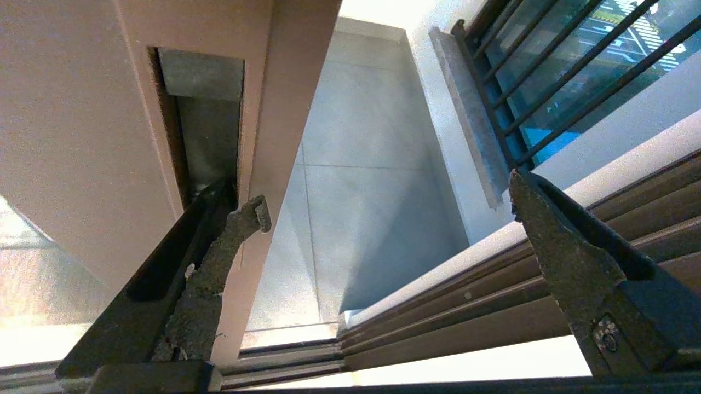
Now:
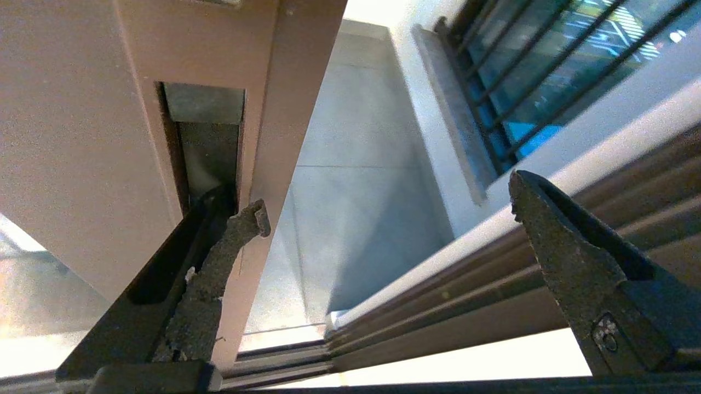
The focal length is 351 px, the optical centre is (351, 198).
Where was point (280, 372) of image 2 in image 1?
[291, 369]
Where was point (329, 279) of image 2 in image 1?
[343, 279]
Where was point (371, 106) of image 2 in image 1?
[386, 108]
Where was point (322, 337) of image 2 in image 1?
[334, 336]
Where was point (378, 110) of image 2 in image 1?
[393, 112]
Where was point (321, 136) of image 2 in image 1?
[337, 136]
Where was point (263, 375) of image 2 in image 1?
[273, 372]
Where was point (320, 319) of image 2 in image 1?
[333, 318]
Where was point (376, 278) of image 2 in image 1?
[388, 279]
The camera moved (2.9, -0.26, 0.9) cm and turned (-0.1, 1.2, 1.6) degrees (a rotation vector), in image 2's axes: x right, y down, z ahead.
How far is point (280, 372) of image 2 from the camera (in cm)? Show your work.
Same point in image 1: (291, 369)
Lens distortion: small
Corrected for the turn = (291, 369) rotated by (0.1, -1.2, -1.6) degrees = (288, 371)
Parallax in x = 288 - 280 = 8 px, too small to triangulate
Depth ≈ 112.3 cm
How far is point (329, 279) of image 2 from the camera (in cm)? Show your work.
Same point in image 1: (343, 279)
Lens distortion: small
Corrected for the turn = (343, 279) rotated by (0.1, -1.2, -1.6) degrees = (338, 279)
Parallax in x = 338 - 329 = 9 px, too small to triangulate
Depth ≈ 135.9 cm
